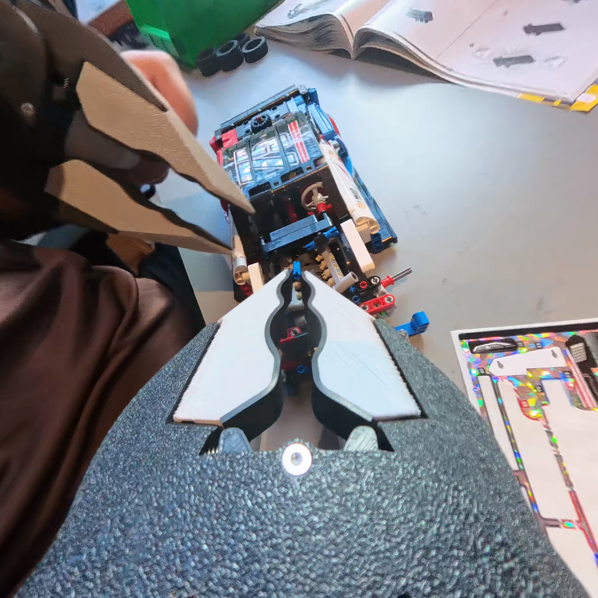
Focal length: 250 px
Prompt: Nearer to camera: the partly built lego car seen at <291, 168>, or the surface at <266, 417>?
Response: the surface at <266, 417>

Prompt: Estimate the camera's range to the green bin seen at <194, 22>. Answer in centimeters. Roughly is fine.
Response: around 43 centimeters

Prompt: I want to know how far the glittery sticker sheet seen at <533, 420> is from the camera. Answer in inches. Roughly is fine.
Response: around 5 inches

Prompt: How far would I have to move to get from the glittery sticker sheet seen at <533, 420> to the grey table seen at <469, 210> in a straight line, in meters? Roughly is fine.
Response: around 0.15 meters

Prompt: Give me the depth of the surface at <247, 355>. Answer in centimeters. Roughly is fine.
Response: around 8 centimeters

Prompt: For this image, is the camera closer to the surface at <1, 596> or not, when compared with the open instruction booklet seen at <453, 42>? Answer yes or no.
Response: yes

